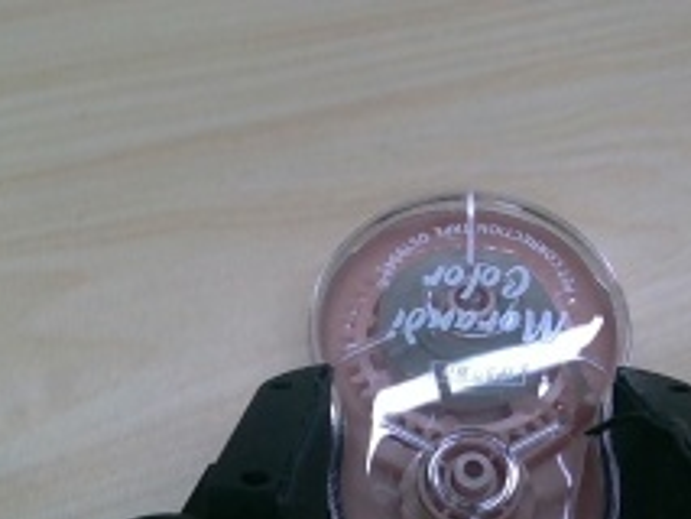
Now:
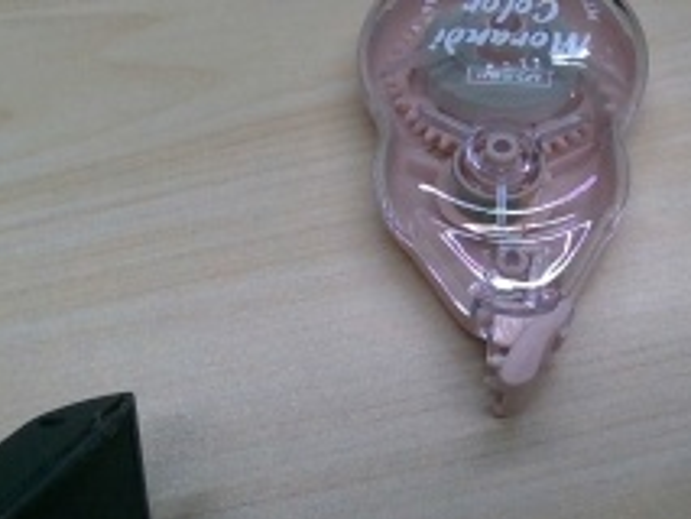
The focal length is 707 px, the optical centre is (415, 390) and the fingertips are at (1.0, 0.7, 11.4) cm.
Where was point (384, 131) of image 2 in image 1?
[342, 435]
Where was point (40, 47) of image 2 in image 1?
out of view
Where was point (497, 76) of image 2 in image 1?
[465, 372]
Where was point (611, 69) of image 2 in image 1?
[590, 357]
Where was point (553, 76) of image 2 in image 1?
[526, 372]
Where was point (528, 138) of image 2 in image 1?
[503, 451]
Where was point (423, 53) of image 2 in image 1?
[380, 340]
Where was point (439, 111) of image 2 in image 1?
[402, 416]
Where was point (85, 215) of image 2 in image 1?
out of view
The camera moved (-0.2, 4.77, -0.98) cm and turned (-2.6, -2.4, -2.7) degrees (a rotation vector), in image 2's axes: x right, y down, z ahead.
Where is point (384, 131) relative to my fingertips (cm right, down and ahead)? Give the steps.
Match in image 1: (342, 435)
Lens distortion: small
With the camera's turn undone = (342, 435) rotated by (2.6, 2.4, 2.7) degrees = (371, 400)
Parallax in y = 400 - 131 = 269 px
Pixels from centre = 400 - 390 = 10 px
Depth = (focal length * move down - pixels from centre * move ahead) / parallax = (707 * 4.77 - 10 * (-0.98)) / 269 = (3372.39 - (-9.8)) / 269 = 3382.19 / 269 = 12.6 cm
Right of the camera = (x - centre x) * depth / focal length = (384 - 415) * 12.6 / 707 = -0.6 cm
Down from the camera = (y - centre y) * depth / focal length = (131 - 390) * 12.6 / 707 = -4.6 cm
Offset = (right, down, depth) - fingertips = (-0.6, -4.6, 12.6) - (1.0, 0.7, 11.4) = (-1.6, -5.3, 1.2) cm
Between the fingers? no
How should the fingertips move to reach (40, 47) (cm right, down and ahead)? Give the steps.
Match in image 1: out of view, so can't triangulate
Depth ≈ 14.5 cm
Right of the camera = (x - centre x) * depth / focal length = (40 - 415) * 14.5 / 707 = -7.7 cm
Down from the camera = (y - centre y) * depth / focal length = (47 - 390) * 14.5 / 707 = -7.0 cm
Offset = (right, down, depth) - fingertips = (-7.7, -7.0, 14.5) - (1.0, 0.7, 11.4) = (-8.7, -7.7, 3.1) cm
Between the fingers? no
